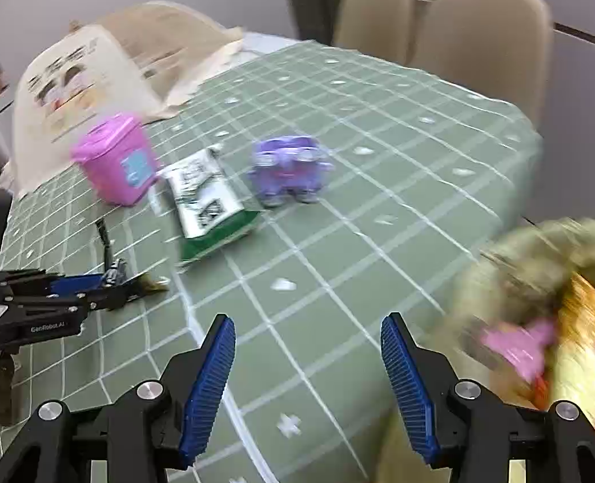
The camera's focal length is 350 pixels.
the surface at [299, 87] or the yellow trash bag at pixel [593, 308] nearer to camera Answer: The nearer one is the yellow trash bag at pixel [593, 308].
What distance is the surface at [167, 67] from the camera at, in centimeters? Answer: About 68.7 cm from the camera.
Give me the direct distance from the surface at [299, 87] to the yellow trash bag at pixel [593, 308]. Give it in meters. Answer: Somewhere around 0.502 m.
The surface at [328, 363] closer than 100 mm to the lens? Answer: no
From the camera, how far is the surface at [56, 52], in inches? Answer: 21.5 in, roughly.
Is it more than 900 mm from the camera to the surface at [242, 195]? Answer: no
